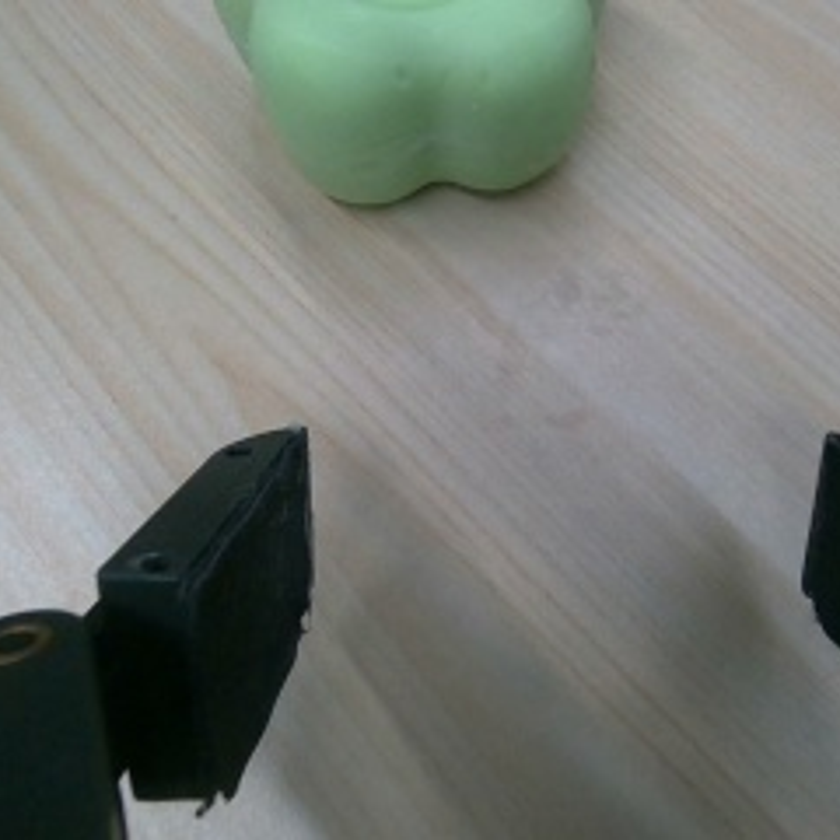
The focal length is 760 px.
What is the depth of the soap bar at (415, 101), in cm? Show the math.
Physical size ~ 4.8 cm
Opposite edges: (260, 101), (586, 101)
Size in the image = 586 - 260 = 326 px
Depth = focal length * physical size / size in the image = 760 * 4.8 / 326 = 11.2 cm
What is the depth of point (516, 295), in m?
0.131
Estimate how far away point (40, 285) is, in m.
0.131
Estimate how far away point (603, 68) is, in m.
0.146
